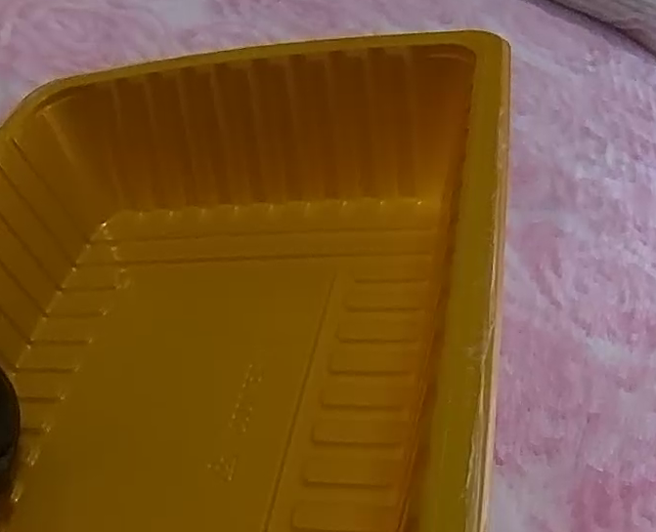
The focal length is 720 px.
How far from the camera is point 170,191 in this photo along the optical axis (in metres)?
0.290

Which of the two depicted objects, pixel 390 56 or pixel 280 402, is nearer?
pixel 280 402

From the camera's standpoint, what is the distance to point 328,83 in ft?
0.836

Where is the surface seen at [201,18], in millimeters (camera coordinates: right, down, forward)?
(-83, -165, 456)

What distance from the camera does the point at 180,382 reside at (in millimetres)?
219

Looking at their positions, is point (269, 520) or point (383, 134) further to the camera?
point (383, 134)

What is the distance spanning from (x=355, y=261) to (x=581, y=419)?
16.2 cm

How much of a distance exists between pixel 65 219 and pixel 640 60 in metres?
0.614

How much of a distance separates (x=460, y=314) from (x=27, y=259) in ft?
0.601

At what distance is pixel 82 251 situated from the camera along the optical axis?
0.285 m

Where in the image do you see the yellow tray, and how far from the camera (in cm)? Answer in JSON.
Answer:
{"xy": [478, 305], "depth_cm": 14.3}

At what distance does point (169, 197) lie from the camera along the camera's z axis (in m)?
0.290

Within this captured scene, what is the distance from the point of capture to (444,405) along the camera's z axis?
4.95 inches

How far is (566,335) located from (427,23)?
11.85 inches

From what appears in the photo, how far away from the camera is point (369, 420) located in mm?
195

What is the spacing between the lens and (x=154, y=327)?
239mm

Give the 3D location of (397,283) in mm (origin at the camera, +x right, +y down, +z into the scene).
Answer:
(22, 6, 235)

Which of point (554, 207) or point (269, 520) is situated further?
point (554, 207)
